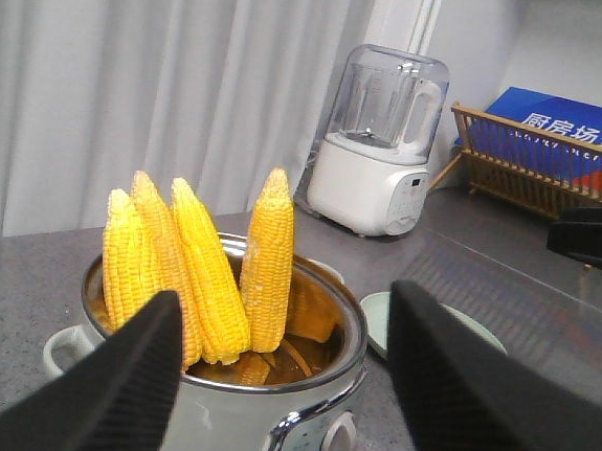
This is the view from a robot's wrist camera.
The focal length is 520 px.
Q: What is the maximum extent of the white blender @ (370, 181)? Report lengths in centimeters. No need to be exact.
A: 36 centimeters
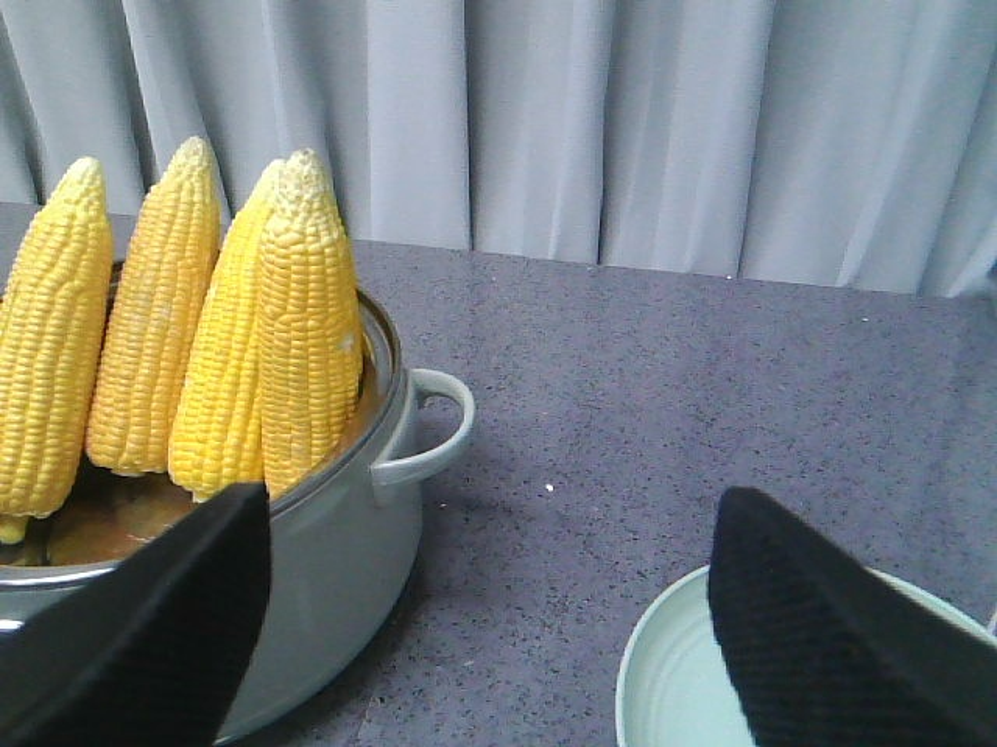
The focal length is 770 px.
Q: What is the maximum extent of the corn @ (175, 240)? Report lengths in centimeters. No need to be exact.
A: 18 centimeters
